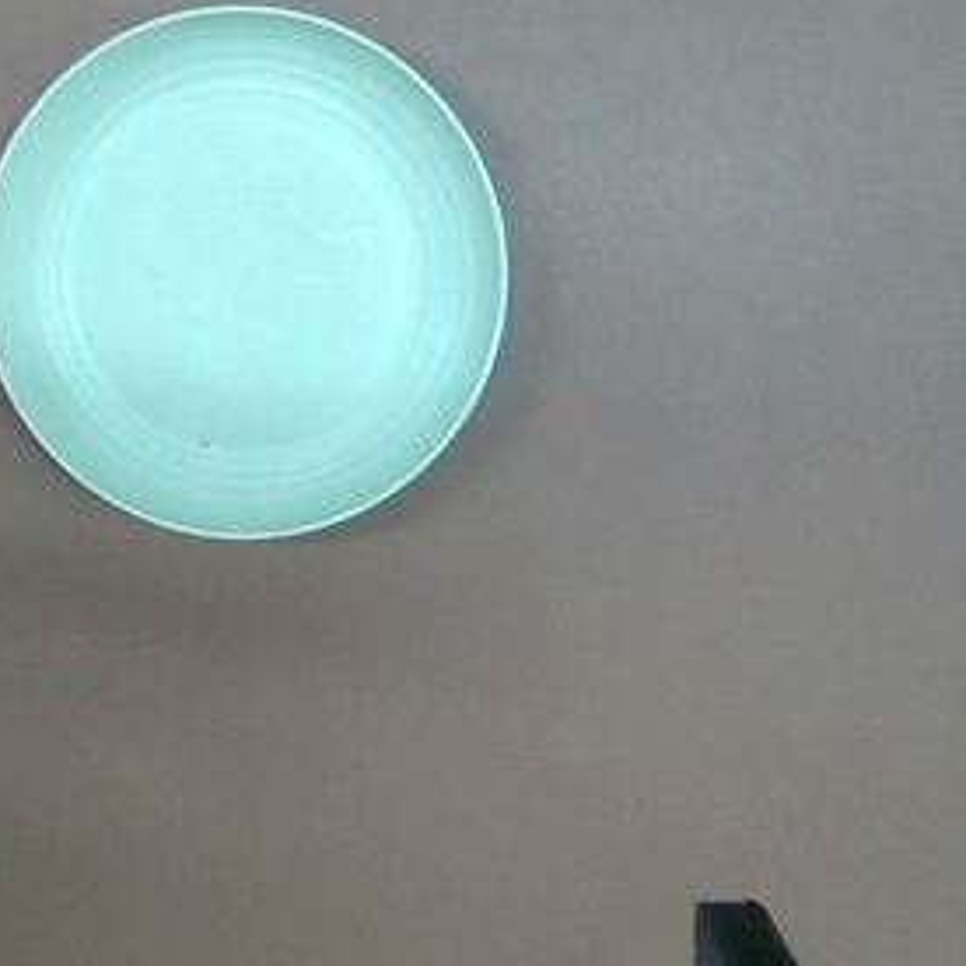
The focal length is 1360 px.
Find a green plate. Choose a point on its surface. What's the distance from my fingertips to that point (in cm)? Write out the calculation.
Where the fingertips would meet: pixel (296, 932), depth ≈ 16.4 cm
Green plate: pixel (243, 271), depth ≈ 59.4 cm
Ahead = object depth − fingertip depth = 59.4 − 16.4 = 43.0 cm
Right of the fingertips ≈ -5.2 cm
Down from the fingertips ≈ -13.3 cm
Total distance = √(ahead² + right² + down²) = √(43.0² + (-5.2)² + (-13.3)²) = 45.3 cm
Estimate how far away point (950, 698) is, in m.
0.623
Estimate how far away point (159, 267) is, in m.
0.593
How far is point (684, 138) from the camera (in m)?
0.591
